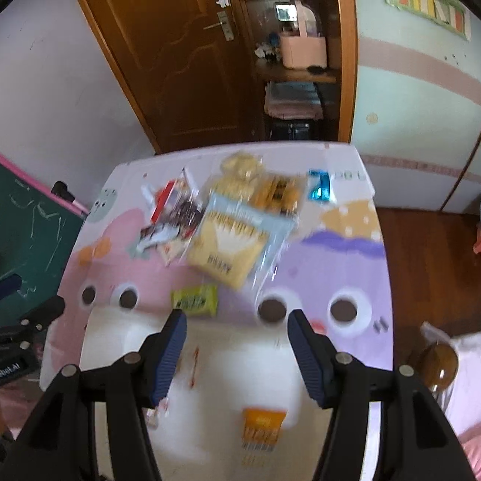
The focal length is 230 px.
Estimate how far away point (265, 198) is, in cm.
35.1
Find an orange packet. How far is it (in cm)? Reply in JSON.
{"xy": [263, 426], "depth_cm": 21.6}
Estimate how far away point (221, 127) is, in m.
1.39
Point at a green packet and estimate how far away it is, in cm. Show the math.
Position in the image: (195, 300)
Opposite edges: (194, 286), (194, 316)
Span in pixels = 316 − 286 = 30 px
Physical span ≈ 4.4 cm
Distance = focal length × physical span / span in pixels = 230 × 4.4 / 30 = 33.7 cm
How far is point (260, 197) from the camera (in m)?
0.36
